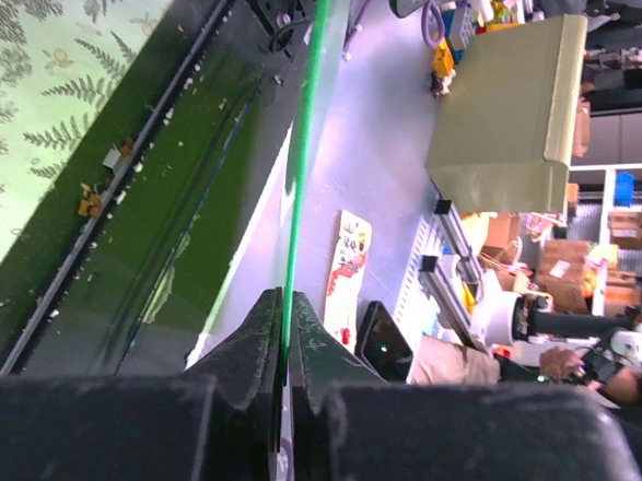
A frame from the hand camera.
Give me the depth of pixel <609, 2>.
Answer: Depth: 1.128 m.
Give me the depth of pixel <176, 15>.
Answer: Depth: 0.365 m.
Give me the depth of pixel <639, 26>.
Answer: Depth: 1.223 m.
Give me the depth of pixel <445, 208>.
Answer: Depth: 0.819 m.
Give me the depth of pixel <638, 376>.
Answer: Depth: 0.967 m.
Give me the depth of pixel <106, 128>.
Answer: Depth: 0.321 m.
